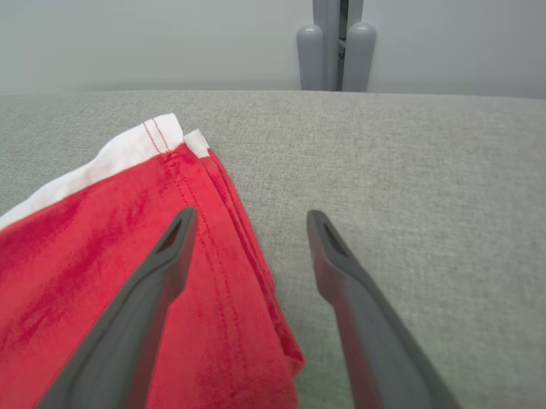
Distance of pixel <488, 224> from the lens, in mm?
About 138 millimetres.

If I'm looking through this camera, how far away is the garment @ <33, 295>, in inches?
About 5.3 inches.

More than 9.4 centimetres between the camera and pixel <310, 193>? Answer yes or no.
Yes.

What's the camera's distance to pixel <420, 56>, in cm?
About 39.3 centimetres.

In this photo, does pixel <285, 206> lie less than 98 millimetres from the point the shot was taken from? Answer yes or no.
No.

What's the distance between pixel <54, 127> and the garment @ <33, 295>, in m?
About 0.158 metres.

